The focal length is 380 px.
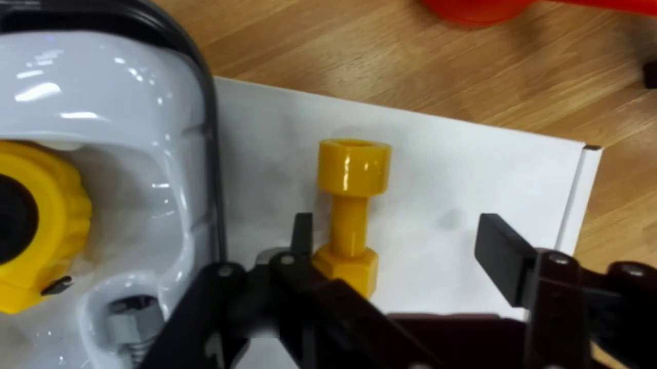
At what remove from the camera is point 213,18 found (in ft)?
0.82

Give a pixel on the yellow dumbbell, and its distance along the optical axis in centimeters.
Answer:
(350, 220), 15.5 centimeters

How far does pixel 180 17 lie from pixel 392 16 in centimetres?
14.4

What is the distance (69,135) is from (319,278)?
83 millimetres

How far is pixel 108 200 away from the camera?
14.7cm

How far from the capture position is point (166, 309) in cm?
11.8

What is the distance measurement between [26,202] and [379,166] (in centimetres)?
11.8

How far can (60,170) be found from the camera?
12.8cm

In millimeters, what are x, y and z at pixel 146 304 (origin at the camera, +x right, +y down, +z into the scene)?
(-60, 39, 123)

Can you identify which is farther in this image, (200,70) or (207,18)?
(207,18)

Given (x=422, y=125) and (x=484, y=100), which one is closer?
(x=422, y=125)

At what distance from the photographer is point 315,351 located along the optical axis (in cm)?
10.3

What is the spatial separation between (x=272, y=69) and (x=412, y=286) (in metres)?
0.17

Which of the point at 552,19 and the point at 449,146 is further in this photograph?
the point at 552,19

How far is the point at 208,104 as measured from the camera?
0.397 ft

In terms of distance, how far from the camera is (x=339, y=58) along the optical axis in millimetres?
265

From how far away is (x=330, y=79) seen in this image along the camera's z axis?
26.7cm

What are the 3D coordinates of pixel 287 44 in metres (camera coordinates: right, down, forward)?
(-0.028, -0.098, 0.259)
